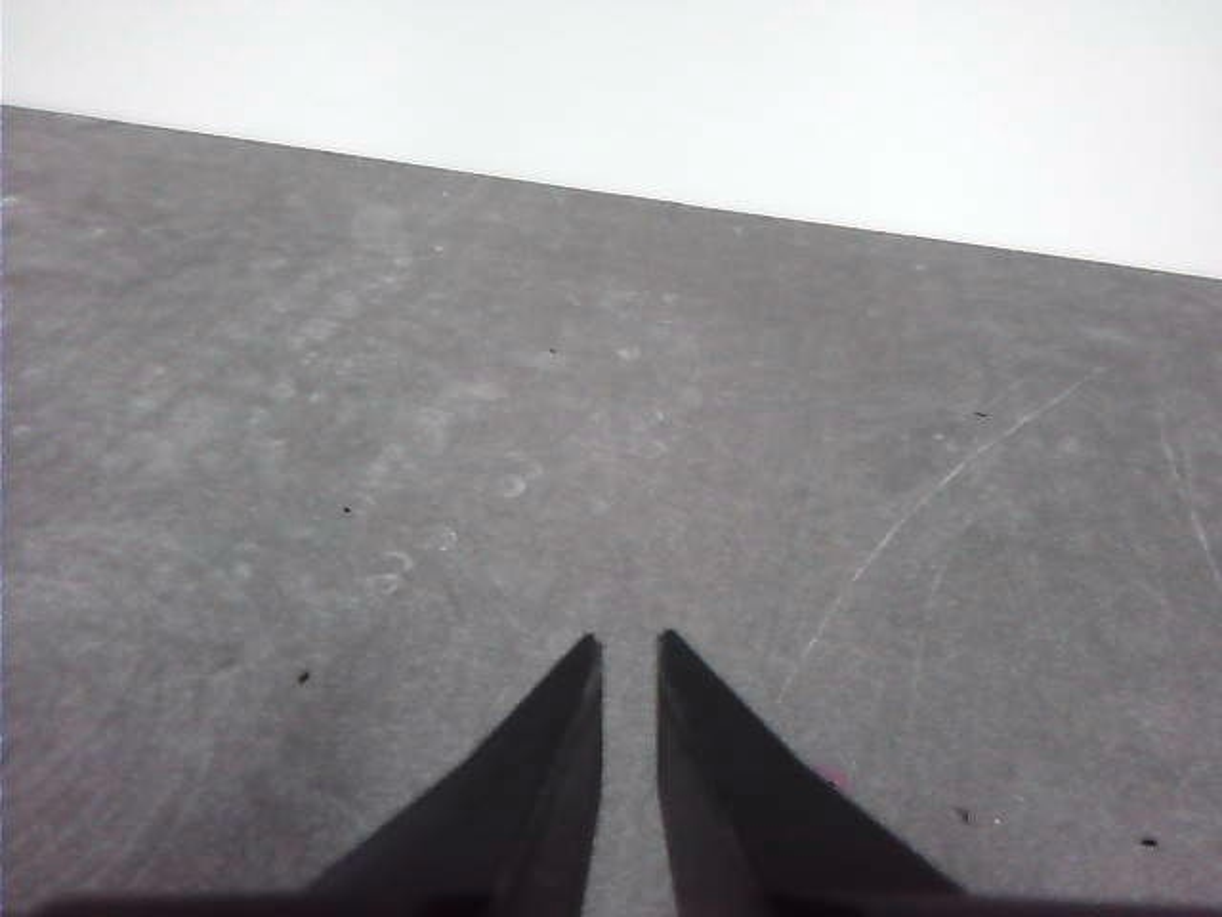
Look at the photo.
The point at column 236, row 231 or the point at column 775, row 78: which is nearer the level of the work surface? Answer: point at column 236, row 231
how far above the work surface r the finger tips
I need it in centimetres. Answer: 11.6
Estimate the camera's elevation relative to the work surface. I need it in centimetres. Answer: 20.8
